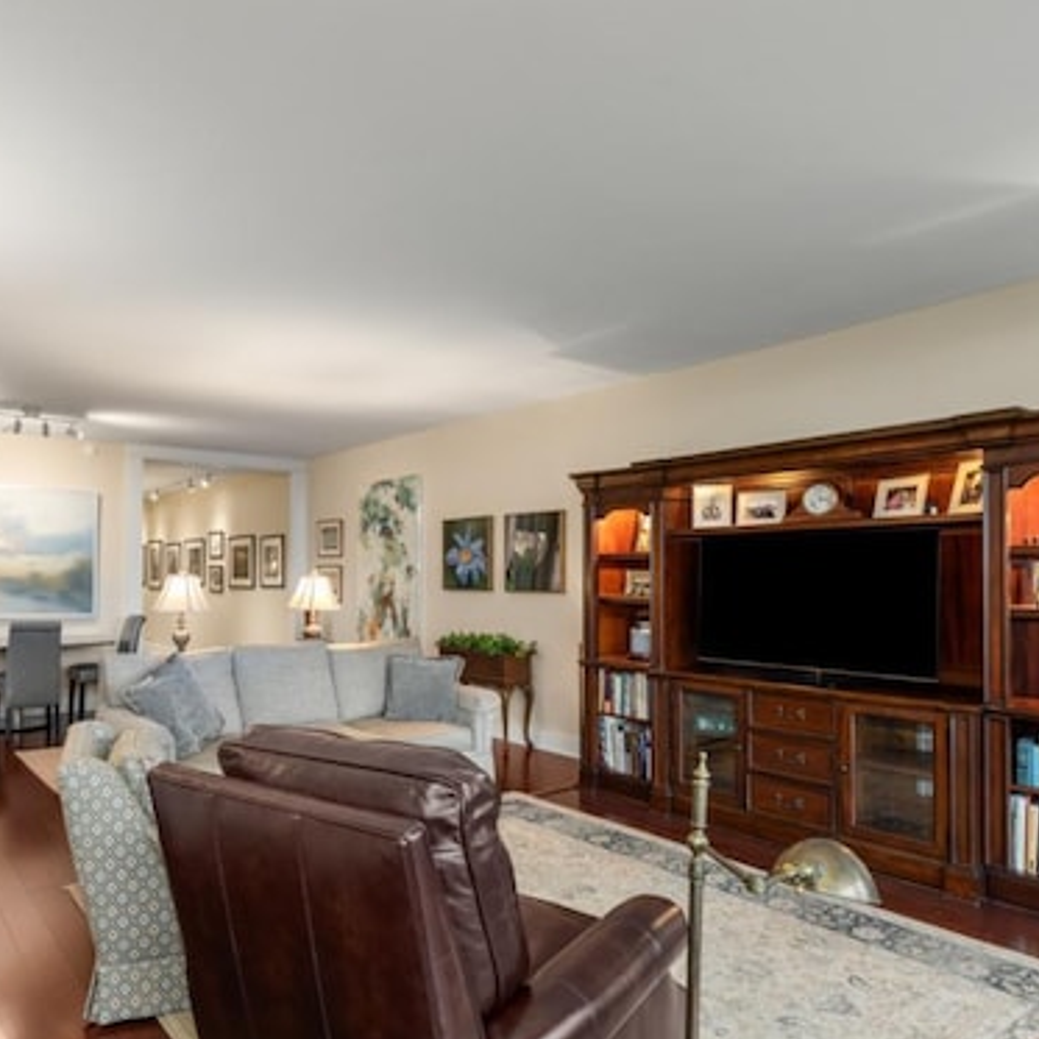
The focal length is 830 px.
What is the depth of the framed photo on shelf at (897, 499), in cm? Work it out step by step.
Edge pixels: (874, 496), (927, 496)
True span ≈ 25.3 cm
Span in the image = 927 − 874 = 53 px
Depth = focal length × true span ÷ span in the image = 830 × 25.3 ÷ 53 = 396.2 cm
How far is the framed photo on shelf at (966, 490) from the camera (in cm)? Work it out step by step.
Edge pixels: (968, 459), (965, 514)
True span ≈ 25.0 cm
Span in the image = √((968 − 965)² + (514 − 459)²) = 55 px
Depth = focal length × true span ÷ span in the image = 830 × 25.0 ÷ 55 = 377.3 cm
